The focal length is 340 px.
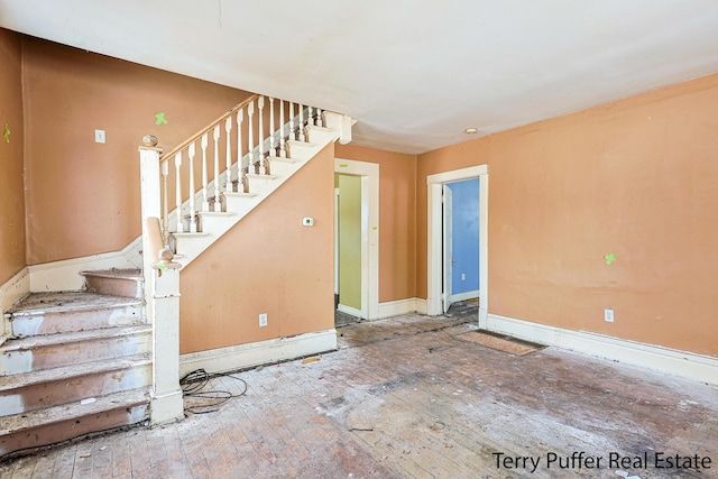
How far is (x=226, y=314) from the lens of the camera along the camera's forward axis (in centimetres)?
318

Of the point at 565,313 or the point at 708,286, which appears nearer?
the point at 708,286

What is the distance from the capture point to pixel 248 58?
8.29 feet

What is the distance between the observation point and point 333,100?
3297 millimetres

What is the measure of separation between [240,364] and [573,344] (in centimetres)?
347

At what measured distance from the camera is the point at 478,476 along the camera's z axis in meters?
1.79

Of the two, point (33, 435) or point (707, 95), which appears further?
point (707, 95)

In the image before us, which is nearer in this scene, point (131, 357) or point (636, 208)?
point (131, 357)

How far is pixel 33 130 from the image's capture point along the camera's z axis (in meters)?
2.98

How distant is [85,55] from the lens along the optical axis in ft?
10.5

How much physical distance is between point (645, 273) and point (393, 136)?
10.0ft

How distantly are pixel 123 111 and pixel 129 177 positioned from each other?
648mm

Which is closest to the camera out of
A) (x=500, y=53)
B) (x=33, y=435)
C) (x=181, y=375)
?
(x=33, y=435)

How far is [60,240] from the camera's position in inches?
122

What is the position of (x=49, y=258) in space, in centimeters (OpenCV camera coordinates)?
(-276, 17, 305)

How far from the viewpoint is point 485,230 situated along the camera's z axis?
4.54m

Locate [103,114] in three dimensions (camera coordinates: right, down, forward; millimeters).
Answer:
(-2449, -1195, 3275)

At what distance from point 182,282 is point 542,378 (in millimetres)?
3269

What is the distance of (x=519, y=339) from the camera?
4090 millimetres

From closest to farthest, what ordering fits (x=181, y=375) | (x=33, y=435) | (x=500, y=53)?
(x=33, y=435) → (x=500, y=53) → (x=181, y=375)

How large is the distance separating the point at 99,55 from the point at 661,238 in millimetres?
5504

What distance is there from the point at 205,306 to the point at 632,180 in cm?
416

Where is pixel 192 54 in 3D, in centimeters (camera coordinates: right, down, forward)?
(-120, -134, 247)
